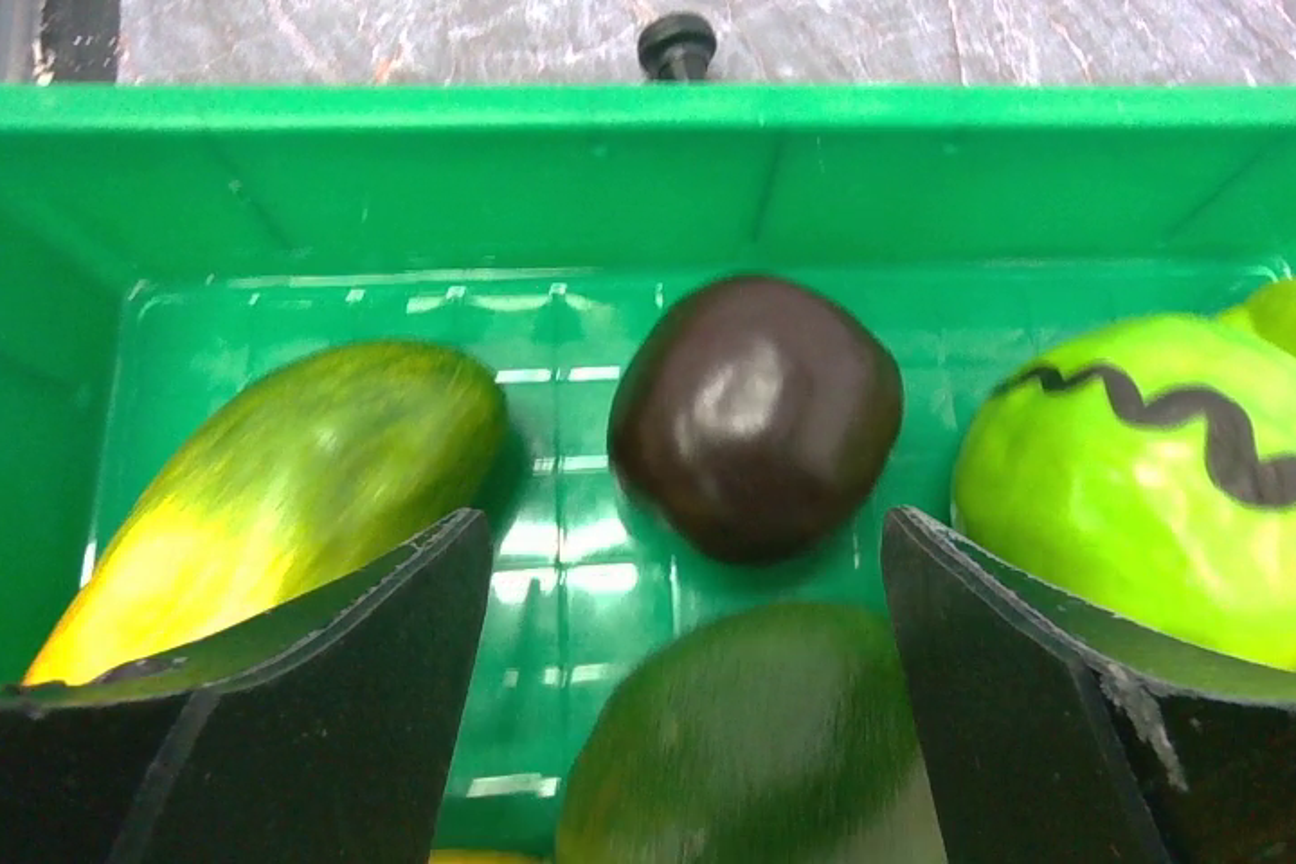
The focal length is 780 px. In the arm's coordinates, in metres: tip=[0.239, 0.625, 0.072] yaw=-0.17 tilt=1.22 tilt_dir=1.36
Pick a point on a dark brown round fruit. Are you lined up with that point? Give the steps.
Dark brown round fruit: at (755, 414)
Going straight down, the gripper lands at: (674, 549)
Gap right in the image ≈ 0.013 m
Gap up in the image ≈ 0.021 m
Image right, in the arm's axes = (cos(yaw), sin(yaw)) = (cos(-0.17), sin(-0.17)) = (0.986, -0.169)
Image up, in the arm's axes = (-sin(yaw), cos(yaw)) = (0.169, 0.986)
Move = gap right × image right + gap up × image up = 0.013 × (0.986, -0.169) + 0.021 × (0.169, 0.986) = (0.016, 0.019) m
Goal = tip + move = (0.239, 0.625) + (0.016, 0.019) = (0.255, 0.644) m
Distance to move = √(0.016² + 0.019²) = 0.025 m
Lined up (within 0.02 m)? 0.025 ≥ 0.02, so no
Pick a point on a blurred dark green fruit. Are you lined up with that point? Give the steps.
Blurred dark green fruit: at (744, 738)
Going straight down, the gripper lands at: (674, 549)
Gap right in the image ≈ 0.010 m
Gap up in the image ≈ -0.039 m
Image right, in the arm's axes = (cos(yaw), sin(yaw)) = (cos(-0.17), sin(-0.17)) = (0.986, -0.169)
Image up, in the arm's axes = (-sin(yaw), cos(yaw)) = (0.169, 0.986)
Move = gap right × image right + gap up × image up = 0.010 × (0.986, -0.169) + (-0.039) × (0.169, 0.986) = (0.003, -0.040) m
Goal = tip + move = (0.239, 0.625) + (0.003, -0.040) = (0.242, 0.585) m
Distance to move = √(0.003² + (-0.040)²) = 0.040 m
Lined up (within 0.02 m)? 0.040 ≥ 0.02, so no
